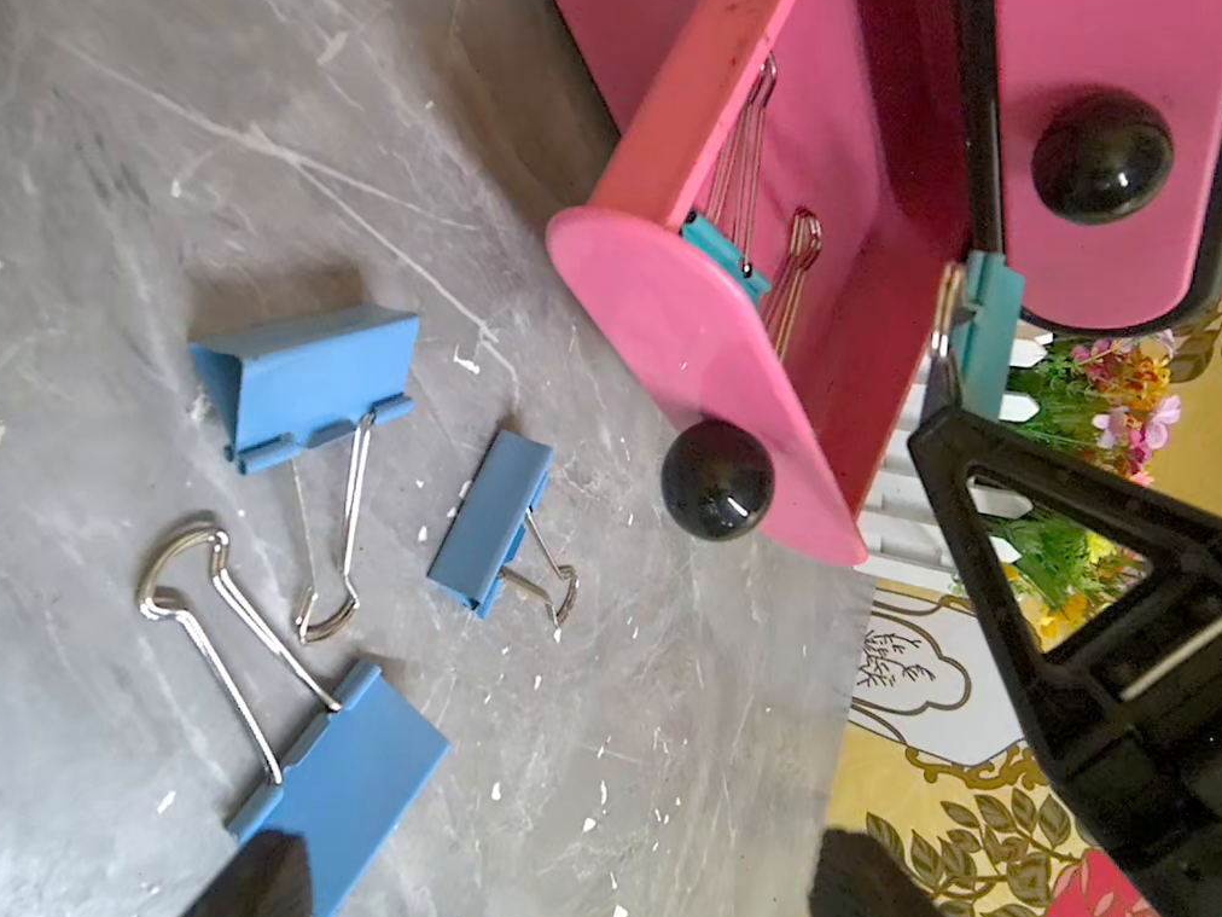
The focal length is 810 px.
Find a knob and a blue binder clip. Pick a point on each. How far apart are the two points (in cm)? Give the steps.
Knob: at (1103, 151), depth: about 21.1 cm
Blue binder clip: at (354, 770), depth: about 21.1 cm
Offset across the image: about 24.7 cm
Depth offset = 21.1 - 21.1 = 0.0 cm
Distance = sqrt(offset across the image^2 + depth offset^2) = sqrt(24.7^2 + 0.0^2) = 24.7 cm
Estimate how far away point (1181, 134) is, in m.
0.216
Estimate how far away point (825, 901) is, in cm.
9.3
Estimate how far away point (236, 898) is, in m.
0.080
